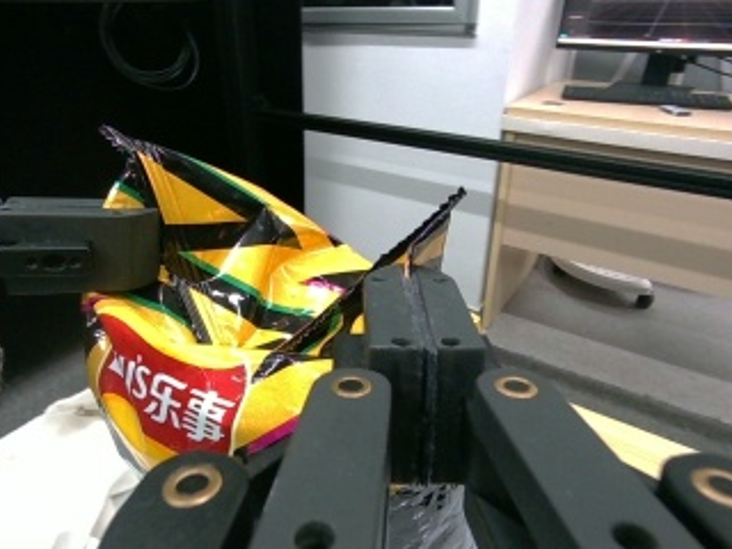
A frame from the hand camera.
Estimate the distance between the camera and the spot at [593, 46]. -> ~1.55 metres.
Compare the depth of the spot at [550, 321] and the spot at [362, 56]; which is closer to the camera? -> The spot at [362, 56].
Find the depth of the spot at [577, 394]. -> ~1.41 metres.
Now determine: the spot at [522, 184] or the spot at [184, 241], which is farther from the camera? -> The spot at [522, 184].
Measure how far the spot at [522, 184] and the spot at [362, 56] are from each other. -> ~0.61 metres.
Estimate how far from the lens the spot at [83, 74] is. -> ~1.24 metres.
